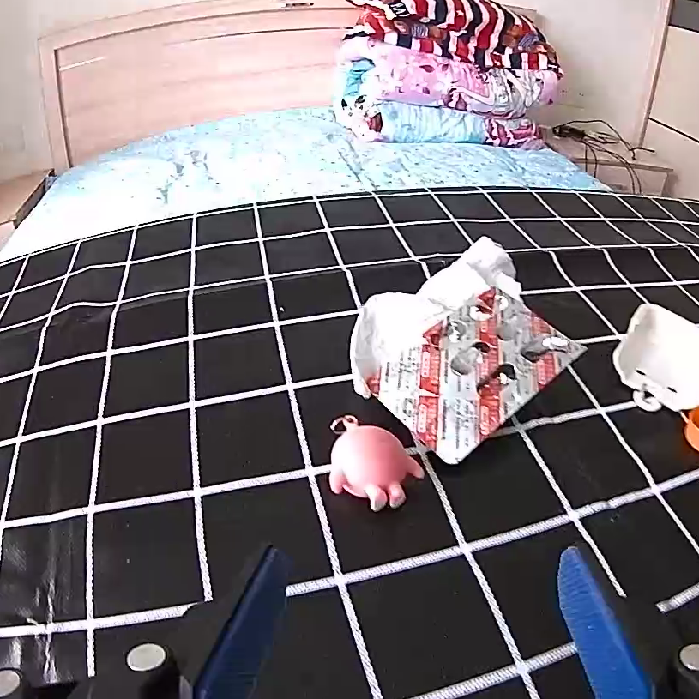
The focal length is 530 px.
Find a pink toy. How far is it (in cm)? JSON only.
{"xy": [372, 464], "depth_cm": 19.4}
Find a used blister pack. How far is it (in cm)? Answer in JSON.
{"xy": [471, 376], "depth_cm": 23.7}
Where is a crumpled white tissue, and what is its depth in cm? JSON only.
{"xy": [436, 304], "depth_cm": 26.0}
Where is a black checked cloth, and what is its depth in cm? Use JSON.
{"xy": [68, 436], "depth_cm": 20.7}
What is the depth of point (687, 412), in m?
0.26
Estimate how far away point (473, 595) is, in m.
0.18
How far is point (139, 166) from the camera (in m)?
1.23
